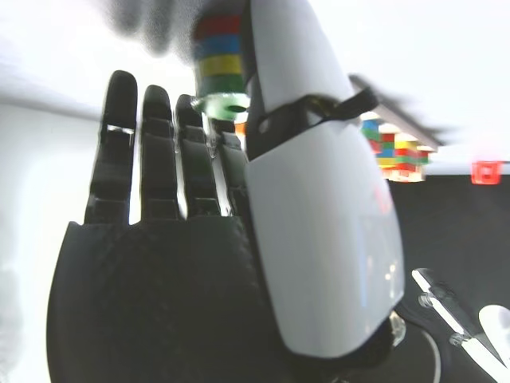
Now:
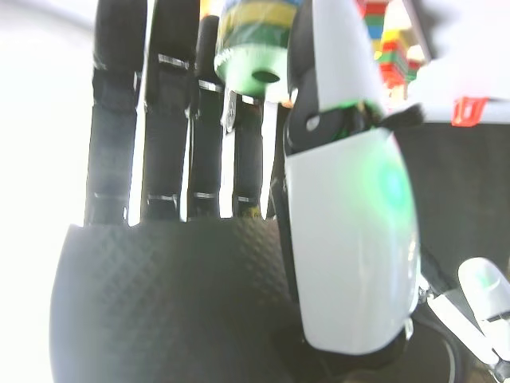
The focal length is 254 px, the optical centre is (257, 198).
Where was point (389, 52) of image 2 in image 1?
[401, 156]
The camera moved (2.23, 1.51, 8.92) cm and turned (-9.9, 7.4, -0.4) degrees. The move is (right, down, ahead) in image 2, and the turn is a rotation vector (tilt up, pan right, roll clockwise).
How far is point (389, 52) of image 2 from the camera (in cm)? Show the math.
Same point in image 1: (401, 156)
Lens distortion: too large to triangulate
Depth ≈ 17.4 cm
